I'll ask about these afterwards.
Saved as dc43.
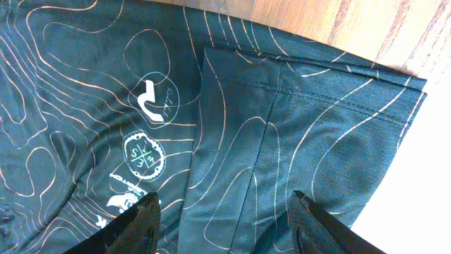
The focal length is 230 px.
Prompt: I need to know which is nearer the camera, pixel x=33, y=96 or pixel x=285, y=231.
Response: pixel x=285, y=231

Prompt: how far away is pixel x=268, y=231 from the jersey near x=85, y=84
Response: around 8 inches

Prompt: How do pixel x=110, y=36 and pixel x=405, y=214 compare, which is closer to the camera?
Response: pixel x=405, y=214

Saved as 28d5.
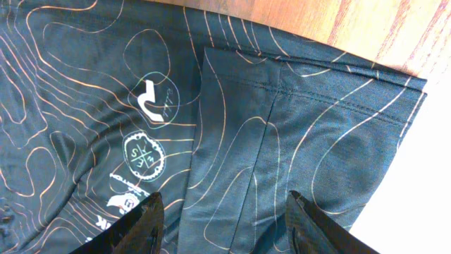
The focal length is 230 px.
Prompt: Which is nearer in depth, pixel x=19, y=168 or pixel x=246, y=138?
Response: pixel x=246, y=138

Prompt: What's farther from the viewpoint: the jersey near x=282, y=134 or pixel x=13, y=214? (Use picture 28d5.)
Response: pixel x=13, y=214

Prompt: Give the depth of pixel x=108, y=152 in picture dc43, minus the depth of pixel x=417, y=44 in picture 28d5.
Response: 3 inches

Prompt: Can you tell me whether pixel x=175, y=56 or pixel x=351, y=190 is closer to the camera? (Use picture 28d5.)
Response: pixel x=351, y=190

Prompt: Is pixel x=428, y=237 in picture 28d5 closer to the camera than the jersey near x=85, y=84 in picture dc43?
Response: yes

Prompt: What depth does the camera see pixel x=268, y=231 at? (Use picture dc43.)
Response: around 7 inches

